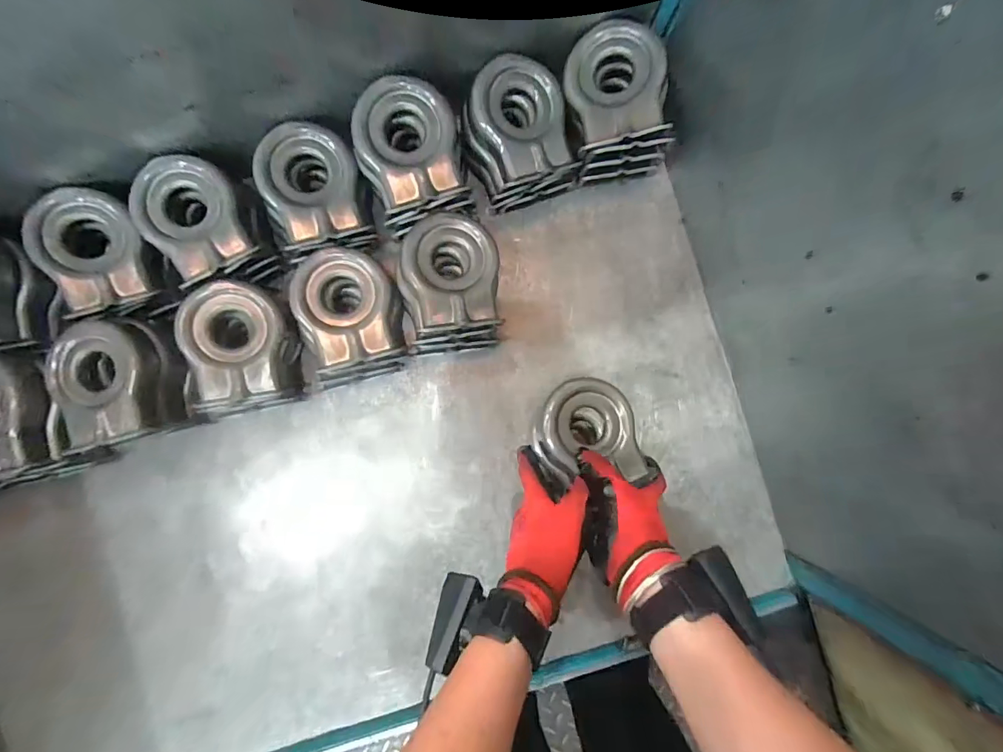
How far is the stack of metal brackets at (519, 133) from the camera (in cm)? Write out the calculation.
Edge pixels: (498, 55), (533, 202)
True span ~ 16.2 cm
Span in the image = sqrt((533 - 498)**2 + (202 - 55)**2) = 151 px
Focal length ~ 450 px
Depth = focal length * true span / span in the image = 450 * 16.2 / 151 = 48.3 cm
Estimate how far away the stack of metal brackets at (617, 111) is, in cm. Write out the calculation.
Edge pixels: (615, 18), (615, 179)
True span ~ 16.9 cm
Span in the image = 179 - 18 = 161 px
Depth = focal length * true span / span in the image = 450 * 16.9 / 161 = 47.2 cm
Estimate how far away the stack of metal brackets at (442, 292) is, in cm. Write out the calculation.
Edge pixels: (448, 213), (448, 351)
True span ~ 14.9 cm
Span in the image = 351 - 213 = 138 px
Depth = focal length * true span / span in the image = 450 * 14.9 / 138 = 48.6 cm
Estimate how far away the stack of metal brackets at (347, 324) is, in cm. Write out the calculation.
Edge pixels: (328, 248), (370, 375)
True span ~ 14.5 cm
Span in the image = sqrt((370 - 328)**2 + (375 - 248)**2) = 134 px
Depth = focal length * true span / span in the image = 450 * 14.5 / 134 = 48.7 cm
